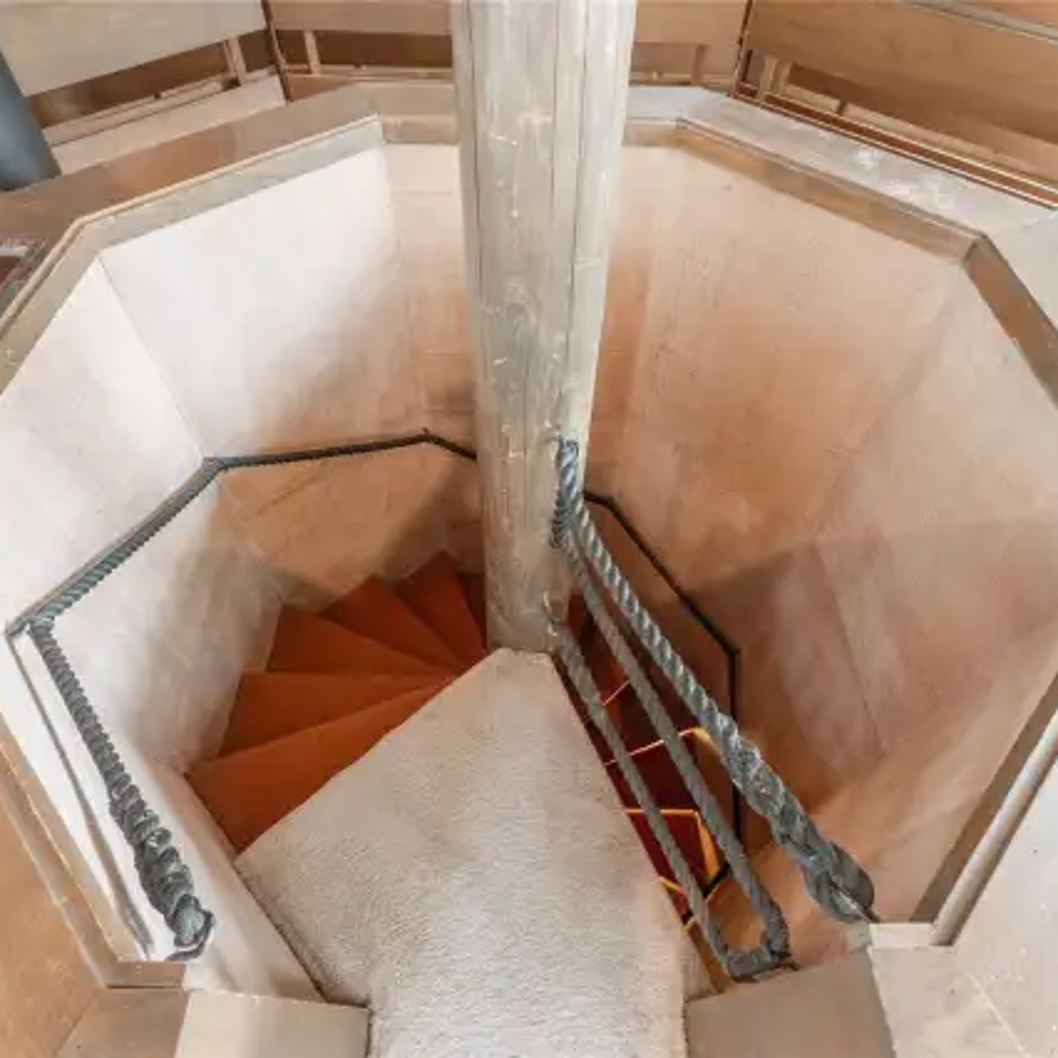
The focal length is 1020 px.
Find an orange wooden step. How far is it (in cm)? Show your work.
Position in the image: (291, 768)
Edges: (209, 813), (430, 694)
Size in pixels = sqrt((430 - 209)**2 + (813 - 694)**2) = 251 px
Real size ~ 56.5 cm
Depth = focal length * real size / size in pixels = 1020 * 56.5 / 251 = 229.6 cm
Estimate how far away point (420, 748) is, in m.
1.968
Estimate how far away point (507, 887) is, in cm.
173.2
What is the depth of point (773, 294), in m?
2.188
